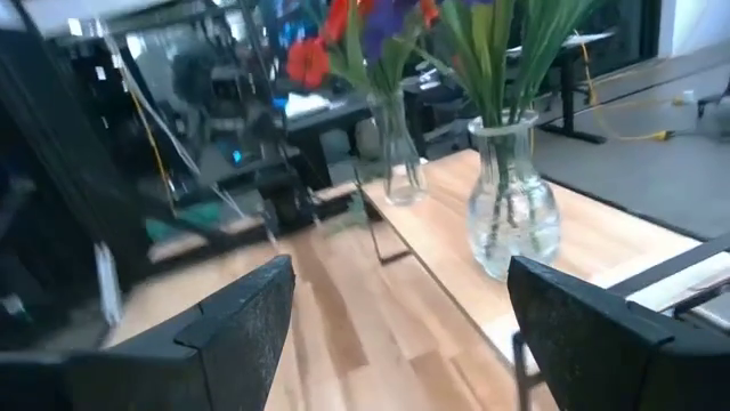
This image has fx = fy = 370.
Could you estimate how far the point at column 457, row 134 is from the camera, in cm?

375.0

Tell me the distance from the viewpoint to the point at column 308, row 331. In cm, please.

53.6

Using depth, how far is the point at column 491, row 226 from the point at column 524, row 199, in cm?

3.4

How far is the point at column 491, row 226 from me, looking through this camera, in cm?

29.5

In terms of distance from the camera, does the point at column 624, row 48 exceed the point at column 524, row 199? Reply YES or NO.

YES

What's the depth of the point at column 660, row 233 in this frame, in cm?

31.7

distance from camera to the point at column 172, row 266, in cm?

80.9

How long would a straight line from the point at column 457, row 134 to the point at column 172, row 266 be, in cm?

332.9

